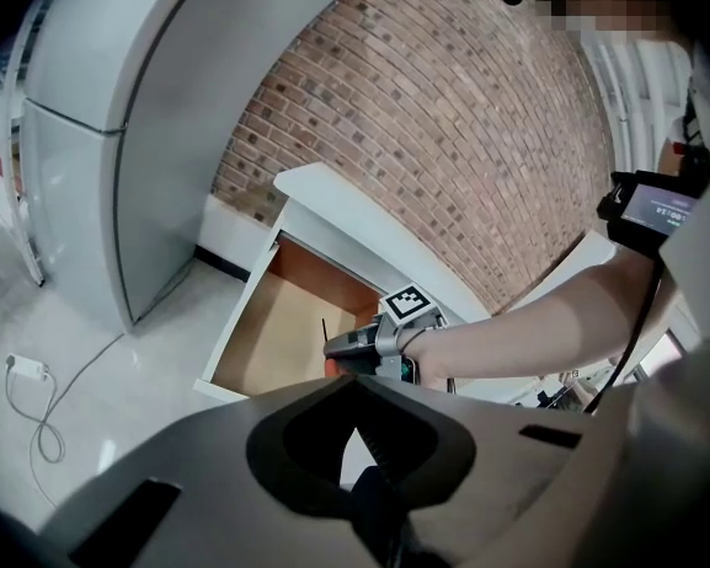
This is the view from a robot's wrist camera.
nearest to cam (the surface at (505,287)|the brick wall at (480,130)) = the brick wall at (480,130)
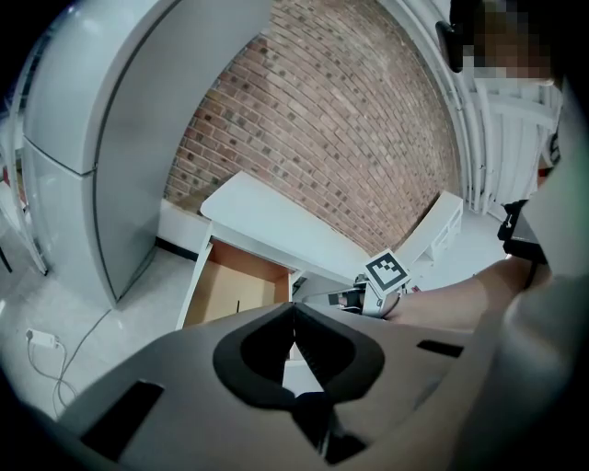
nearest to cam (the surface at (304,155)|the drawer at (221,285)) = the drawer at (221,285)
